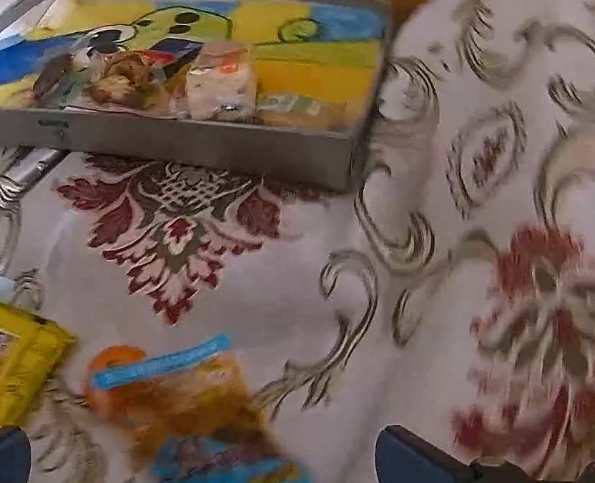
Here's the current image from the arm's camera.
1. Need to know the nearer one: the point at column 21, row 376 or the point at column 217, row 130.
point at column 21, row 376
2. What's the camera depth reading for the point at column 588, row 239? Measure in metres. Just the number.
0.199
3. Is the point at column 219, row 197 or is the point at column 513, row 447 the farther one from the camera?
point at column 219, row 197
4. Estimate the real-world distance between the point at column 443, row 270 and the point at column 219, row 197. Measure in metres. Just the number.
0.125
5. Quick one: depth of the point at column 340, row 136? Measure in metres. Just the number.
0.276
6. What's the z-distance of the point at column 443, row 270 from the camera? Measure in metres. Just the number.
0.266
